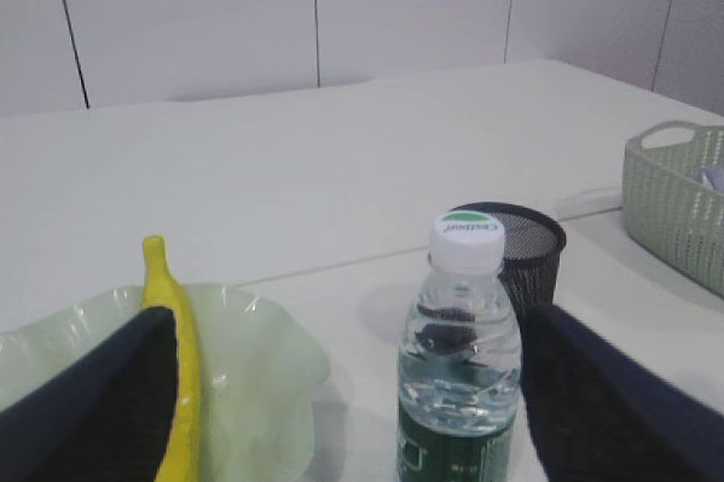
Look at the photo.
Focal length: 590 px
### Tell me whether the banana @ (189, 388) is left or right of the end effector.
left

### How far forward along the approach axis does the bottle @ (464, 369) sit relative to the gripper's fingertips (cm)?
11.8

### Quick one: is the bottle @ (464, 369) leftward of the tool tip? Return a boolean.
false

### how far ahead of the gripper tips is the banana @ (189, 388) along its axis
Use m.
0.196

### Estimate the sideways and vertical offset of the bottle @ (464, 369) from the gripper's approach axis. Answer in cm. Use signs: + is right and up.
(5.3, -9.6)

